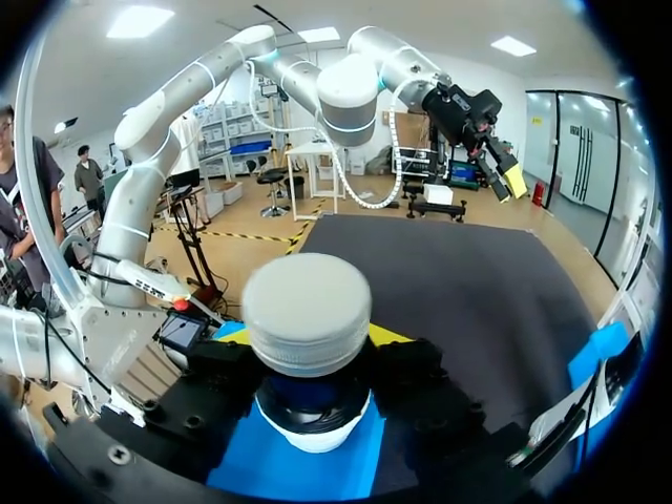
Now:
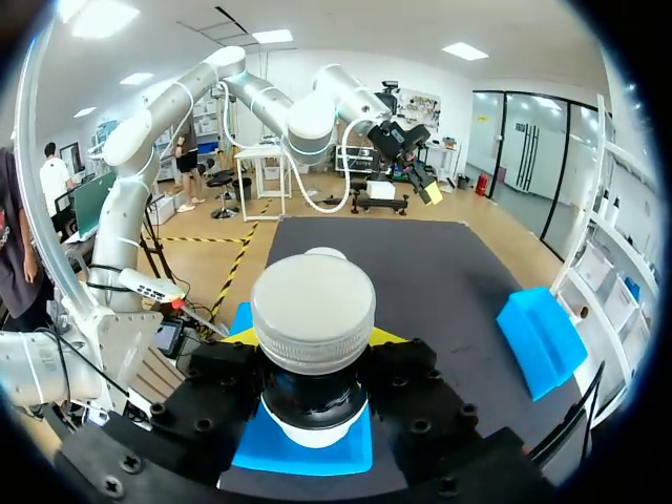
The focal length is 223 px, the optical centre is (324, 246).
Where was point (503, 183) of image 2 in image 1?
[559, 193]
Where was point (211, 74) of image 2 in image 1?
[235, 53]
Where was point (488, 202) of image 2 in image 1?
[545, 212]
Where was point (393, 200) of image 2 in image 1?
[450, 205]
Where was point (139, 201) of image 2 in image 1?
[150, 187]
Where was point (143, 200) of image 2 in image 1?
[157, 186]
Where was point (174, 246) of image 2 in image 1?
[219, 241]
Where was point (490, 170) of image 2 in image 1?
[546, 178]
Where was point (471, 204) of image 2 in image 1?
[529, 214]
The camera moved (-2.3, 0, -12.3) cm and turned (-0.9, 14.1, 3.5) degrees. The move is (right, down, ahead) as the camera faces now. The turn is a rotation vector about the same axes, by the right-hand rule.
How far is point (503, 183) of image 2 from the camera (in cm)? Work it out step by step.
Match in image 1: (559, 193)
Lens distortion: too large to triangulate
Estimated depth ≈ 319.4 cm
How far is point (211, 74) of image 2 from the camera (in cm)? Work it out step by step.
Match in image 1: (235, 53)
Lens distortion: too large to triangulate
Estimated depth ≈ 39.8 cm
